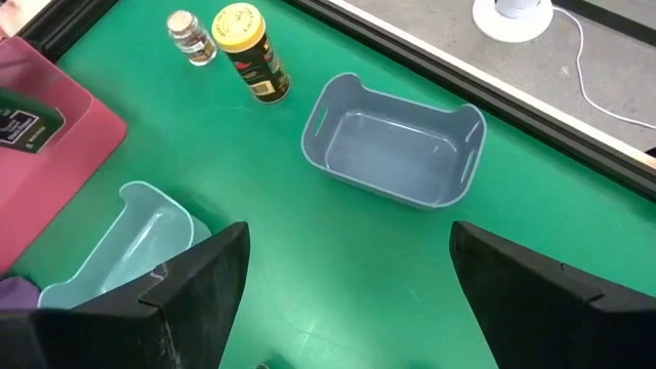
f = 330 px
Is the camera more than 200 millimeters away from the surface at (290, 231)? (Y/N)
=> Y
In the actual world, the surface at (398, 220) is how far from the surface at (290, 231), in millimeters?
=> 113 millimeters
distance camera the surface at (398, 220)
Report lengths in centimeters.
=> 34.0 centimeters
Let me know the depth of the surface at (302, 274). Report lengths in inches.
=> 13.4 inches
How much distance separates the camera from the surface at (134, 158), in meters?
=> 0.413 meters
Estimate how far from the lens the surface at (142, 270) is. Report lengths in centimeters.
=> 36.1 centimeters
